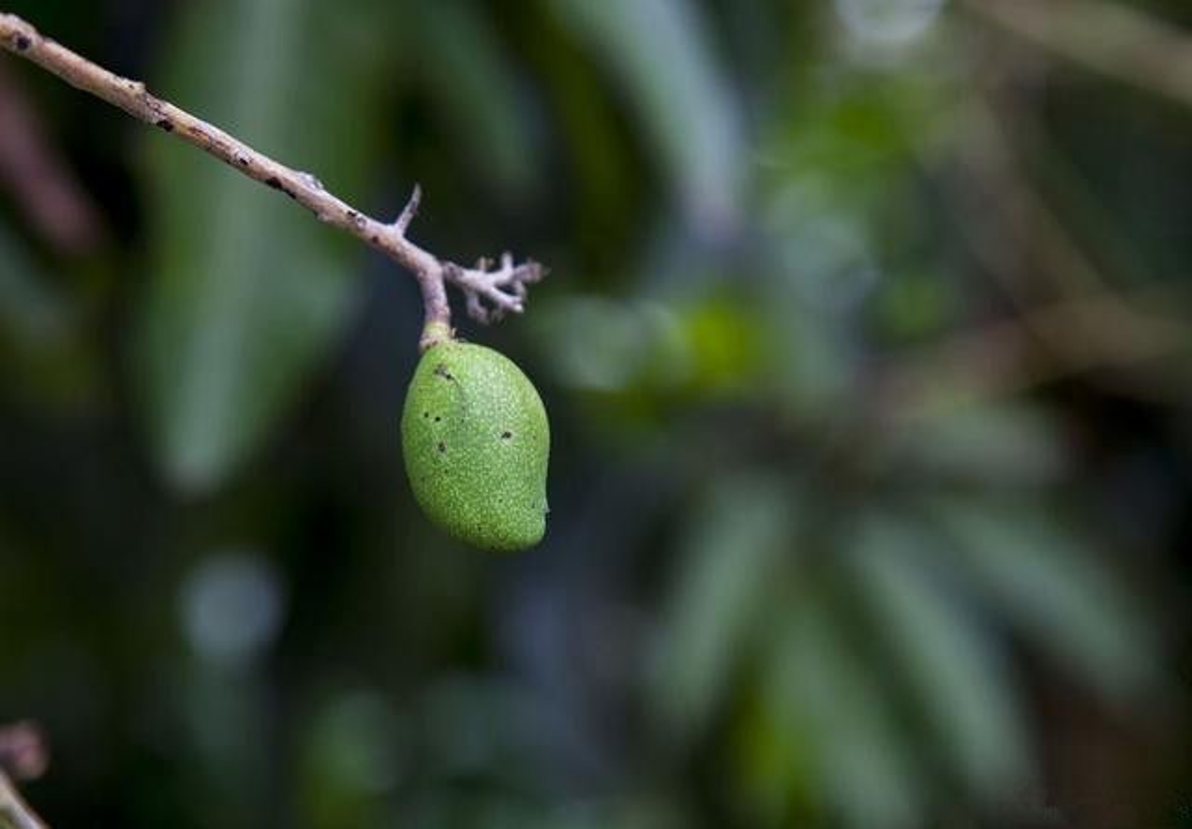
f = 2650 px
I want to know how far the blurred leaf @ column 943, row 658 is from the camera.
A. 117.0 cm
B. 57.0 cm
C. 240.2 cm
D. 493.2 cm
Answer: A
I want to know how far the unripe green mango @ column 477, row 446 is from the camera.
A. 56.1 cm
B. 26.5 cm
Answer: A
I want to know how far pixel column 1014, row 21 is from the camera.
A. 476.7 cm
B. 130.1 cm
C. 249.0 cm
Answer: B
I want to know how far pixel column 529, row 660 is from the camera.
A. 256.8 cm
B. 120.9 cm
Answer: B
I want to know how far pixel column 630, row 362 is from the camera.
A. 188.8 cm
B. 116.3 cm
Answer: B
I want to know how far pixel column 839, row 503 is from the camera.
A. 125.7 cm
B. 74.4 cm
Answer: A
